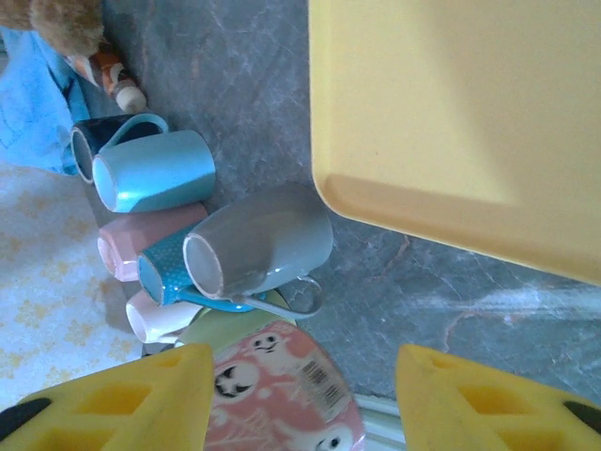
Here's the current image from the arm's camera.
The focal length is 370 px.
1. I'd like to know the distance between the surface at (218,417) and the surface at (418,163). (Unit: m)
The segment joining the surface at (218,417) and the surface at (418,163) has a length of 0.184 m.
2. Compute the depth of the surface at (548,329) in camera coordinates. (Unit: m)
Measured from the camera, the surface at (548,329) is 0.212 m away.
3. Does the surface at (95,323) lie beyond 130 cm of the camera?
No.
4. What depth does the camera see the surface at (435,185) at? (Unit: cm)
Measured from the camera, the surface at (435,185) is 23.3 cm away.
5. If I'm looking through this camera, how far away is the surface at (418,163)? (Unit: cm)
The distance from the camera to the surface at (418,163) is 23.6 cm.
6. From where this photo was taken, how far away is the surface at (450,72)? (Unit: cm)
Relative to the camera, the surface at (450,72) sits at a depth of 20.7 cm.
